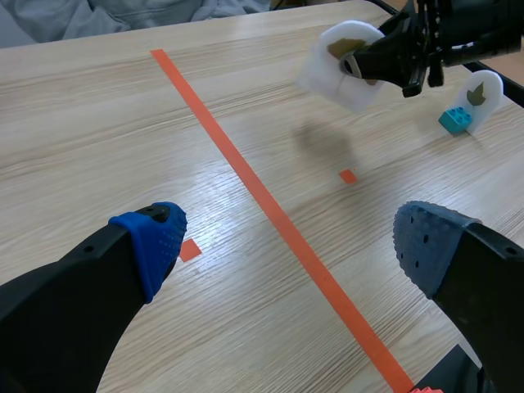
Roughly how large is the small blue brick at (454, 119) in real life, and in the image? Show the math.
Actual size ≈ 3.7 cm
Endpoints: (446, 128), (464, 111)
Size in the image = √((464 − 446)² + (128 − 111)²) = 25 px
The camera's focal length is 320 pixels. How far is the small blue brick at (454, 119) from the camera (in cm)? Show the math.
Distance from the camera = focal length × actual size ÷ size in the image = 320 × 3.7 ÷ 25 = 47.4 cm
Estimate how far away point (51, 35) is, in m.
0.61
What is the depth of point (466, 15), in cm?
27.5
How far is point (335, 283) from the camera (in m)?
0.32
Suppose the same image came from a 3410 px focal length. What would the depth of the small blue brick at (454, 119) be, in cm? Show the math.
Distance from the camera = focal length × actual size ÷ size in the image = 3410 × 3.7 ÷ 25 = 504.7 cm
